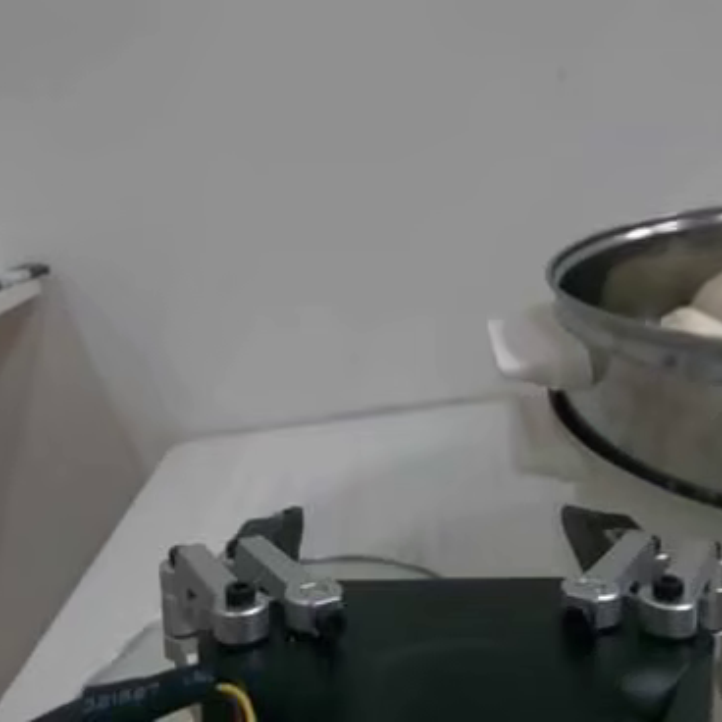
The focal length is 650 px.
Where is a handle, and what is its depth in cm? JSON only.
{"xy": [540, 352], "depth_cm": 31.6}
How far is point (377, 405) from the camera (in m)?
0.728
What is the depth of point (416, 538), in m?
0.514
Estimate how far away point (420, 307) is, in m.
0.688
